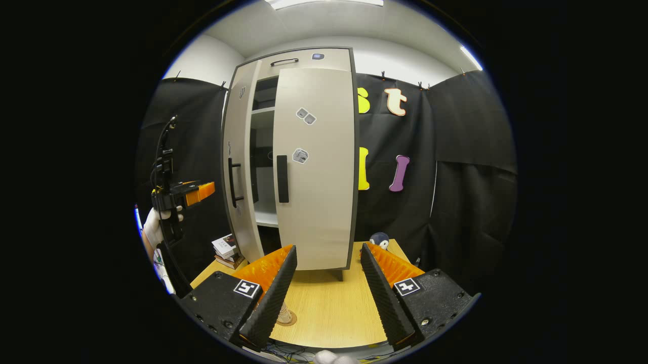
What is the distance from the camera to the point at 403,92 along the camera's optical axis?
2.555ft

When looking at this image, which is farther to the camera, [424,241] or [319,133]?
[424,241]

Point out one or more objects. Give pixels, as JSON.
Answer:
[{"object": "round brown coaster", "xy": [288, 321]}]

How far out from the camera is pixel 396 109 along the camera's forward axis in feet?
2.751

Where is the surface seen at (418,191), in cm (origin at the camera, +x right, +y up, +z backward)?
(72.6, 2.1, -101.6)

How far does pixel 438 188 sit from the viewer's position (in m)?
0.958

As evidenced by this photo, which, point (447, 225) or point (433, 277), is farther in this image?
point (447, 225)

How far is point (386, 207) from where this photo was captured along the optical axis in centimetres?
106.8

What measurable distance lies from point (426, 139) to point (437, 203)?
1.901 ft

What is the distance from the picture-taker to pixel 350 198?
46.3 centimetres

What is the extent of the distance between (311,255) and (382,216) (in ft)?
2.486

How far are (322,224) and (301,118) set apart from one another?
14.71 inches

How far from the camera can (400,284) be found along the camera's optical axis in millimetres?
66

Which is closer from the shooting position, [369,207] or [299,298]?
[299,298]

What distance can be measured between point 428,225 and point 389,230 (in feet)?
1.277

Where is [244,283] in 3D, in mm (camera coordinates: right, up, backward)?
(-48, -62, -66)

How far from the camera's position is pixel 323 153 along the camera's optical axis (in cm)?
42.2

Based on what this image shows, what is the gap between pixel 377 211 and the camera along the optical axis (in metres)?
1.079
